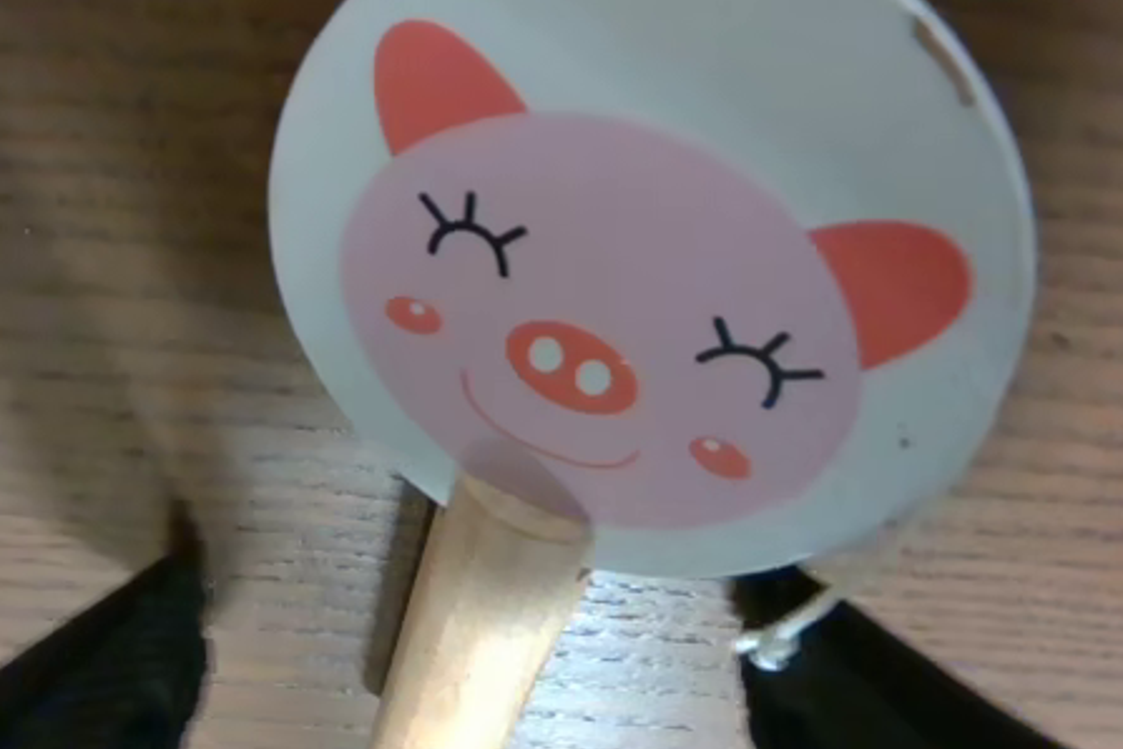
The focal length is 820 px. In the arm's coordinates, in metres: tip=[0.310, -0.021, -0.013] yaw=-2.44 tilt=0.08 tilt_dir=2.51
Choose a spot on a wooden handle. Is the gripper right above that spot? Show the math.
Wooden handle: at (468, 637)
Spot straight below the gripper: (453, 599)
Gap right in the image ≈ 0.001 m
Gap up in the image ≈ 0.017 m (measured in the arm's xy plane; from this camera angle, the point appears below the landing spot)
Image right, in the arm's axes = (cos(yaw), sin(yaw)) = (cos(-2.44), sin(-2.44)) = (-0.764, -0.645)
Image up, in the arm's axes = (-sin(yaw), cos(yaw)) = (0.645, -0.764)
Move = gap right × image right + gap up × image up = 0.001 × (-0.764, -0.645) + 0.017 × (0.645, -0.764) = (0.010, -0.014) m
Target = tip + move = (0.310, -0.021) + (0.010, -0.014) = (0.320, -0.035) m
Distance to move = √(0.010² + (-0.014)²) = 0.017 m
Lined up (within 0.02 m)? 0.017 < 0.02, so yes
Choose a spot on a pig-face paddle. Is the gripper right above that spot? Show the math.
Pig-face paddle: at (656, 235)
Spot straight below the gripper: (453, 599)
Gap right in the image ≈ 0.012 m
Gap up in the image ≈ 0.057 m
Image right, in the arm's axes = (cos(yaw), sin(yaw)) = (cos(-2.44), sin(-2.44)) = (-0.764, -0.645)
Image up, in the arm's axes = (-sin(yaw), cos(yaw)) = (0.645, -0.764)
Move = gap right × image right + gap up × image up = 0.012 × (-0.764, -0.645) + 0.057 × (0.645, -0.764) = (0.028, -0.051) m
Target = tip + move = (0.310, -0.021) + (0.028, -0.051) = (0.338, -0.072) m
Distance to move = √(0.028² + (-0.051)²) = 0.058 m
Lined up (within 0.02 m)? 0.058 ≥ 0.02, so no
